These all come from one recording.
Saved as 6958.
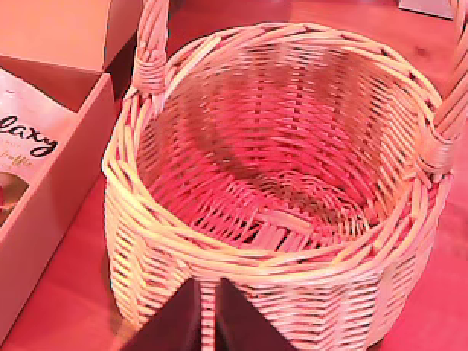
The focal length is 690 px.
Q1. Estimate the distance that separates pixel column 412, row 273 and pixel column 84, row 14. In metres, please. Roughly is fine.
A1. 0.36 m

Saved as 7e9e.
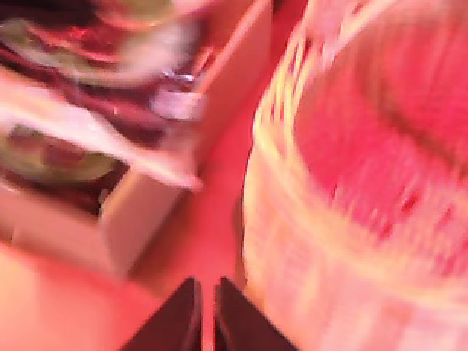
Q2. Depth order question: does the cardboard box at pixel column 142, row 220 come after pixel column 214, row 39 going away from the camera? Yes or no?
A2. no

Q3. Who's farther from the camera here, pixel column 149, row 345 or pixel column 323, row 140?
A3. pixel column 323, row 140

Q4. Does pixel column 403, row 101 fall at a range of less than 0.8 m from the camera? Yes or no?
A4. yes

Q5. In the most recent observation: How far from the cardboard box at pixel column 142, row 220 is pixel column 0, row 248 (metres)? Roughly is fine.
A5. 0.09 m

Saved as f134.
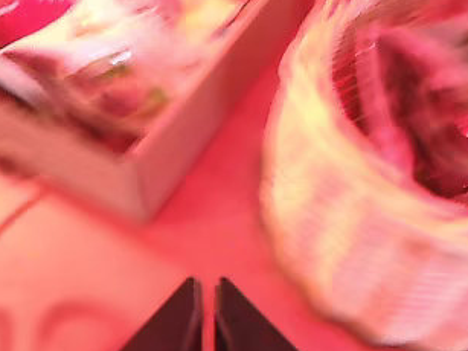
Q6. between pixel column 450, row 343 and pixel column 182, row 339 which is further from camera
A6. pixel column 450, row 343

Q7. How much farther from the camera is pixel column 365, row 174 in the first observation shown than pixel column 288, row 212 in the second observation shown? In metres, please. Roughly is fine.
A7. 0.20 m

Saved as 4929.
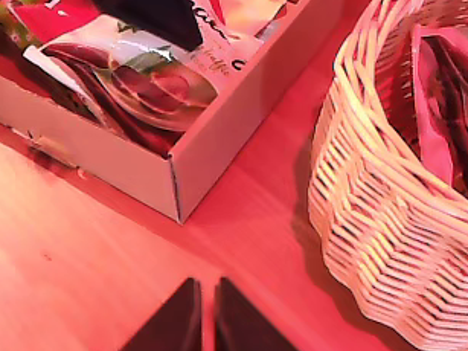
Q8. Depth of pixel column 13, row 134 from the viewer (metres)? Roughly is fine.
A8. 0.44 m

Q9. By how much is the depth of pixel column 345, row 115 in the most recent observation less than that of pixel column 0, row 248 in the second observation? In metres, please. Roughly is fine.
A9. 0.11 m

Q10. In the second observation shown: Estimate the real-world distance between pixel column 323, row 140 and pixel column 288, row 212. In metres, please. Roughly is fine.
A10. 0.13 m

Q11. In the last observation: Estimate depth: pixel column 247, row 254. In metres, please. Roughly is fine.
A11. 0.39 m

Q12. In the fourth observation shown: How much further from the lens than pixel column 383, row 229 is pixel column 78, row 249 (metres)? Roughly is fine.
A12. 0.10 m

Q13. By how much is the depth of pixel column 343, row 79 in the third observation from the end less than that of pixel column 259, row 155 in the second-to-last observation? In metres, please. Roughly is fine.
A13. 0.06 m

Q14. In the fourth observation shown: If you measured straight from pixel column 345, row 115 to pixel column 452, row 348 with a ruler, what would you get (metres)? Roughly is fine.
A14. 0.12 m

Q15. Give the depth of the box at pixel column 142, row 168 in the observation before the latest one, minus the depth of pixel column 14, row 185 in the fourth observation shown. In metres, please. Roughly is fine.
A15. -0.06 m

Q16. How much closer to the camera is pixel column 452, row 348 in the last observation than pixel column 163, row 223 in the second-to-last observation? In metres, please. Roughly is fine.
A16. 0.08 m

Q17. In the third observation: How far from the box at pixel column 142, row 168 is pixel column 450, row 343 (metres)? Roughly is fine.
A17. 0.17 m

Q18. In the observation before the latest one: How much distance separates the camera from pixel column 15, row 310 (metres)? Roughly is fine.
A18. 0.37 m

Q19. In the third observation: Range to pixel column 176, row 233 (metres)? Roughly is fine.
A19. 0.40 m

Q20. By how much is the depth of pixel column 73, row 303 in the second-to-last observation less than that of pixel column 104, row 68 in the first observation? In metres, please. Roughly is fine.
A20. 0.13 m

